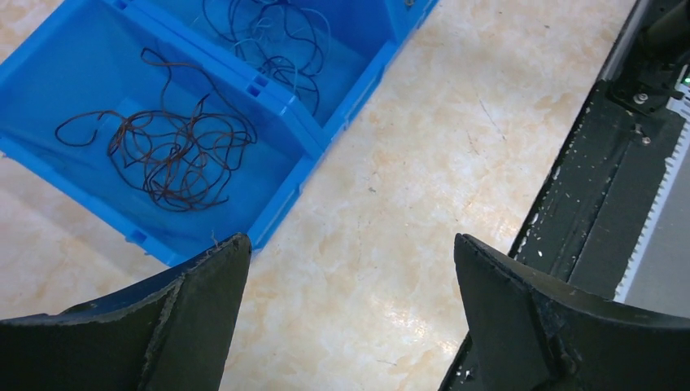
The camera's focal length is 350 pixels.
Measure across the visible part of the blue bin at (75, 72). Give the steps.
True size ≈ 14.9 cm
Edges: (92, 212), (203, 53)
Size in the image = √((203 - 92)² + (212 - 53)²) = 194 px
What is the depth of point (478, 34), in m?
0.439
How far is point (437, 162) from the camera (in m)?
0.403
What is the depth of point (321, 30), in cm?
41.1
